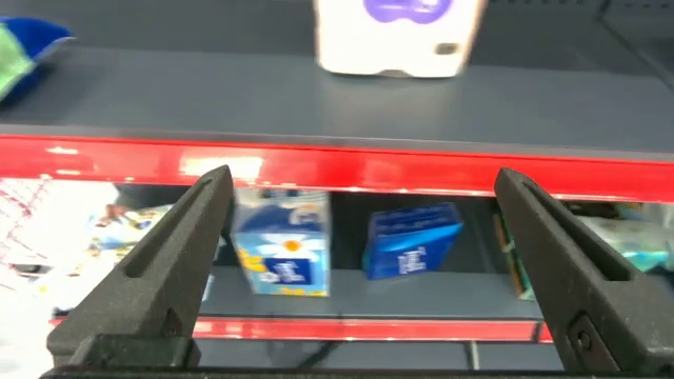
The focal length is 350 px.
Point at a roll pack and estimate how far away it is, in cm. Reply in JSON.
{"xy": [395, 38], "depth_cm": 34.2}
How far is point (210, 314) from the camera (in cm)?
63.2
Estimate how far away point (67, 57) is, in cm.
39.4
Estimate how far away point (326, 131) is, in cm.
31.6
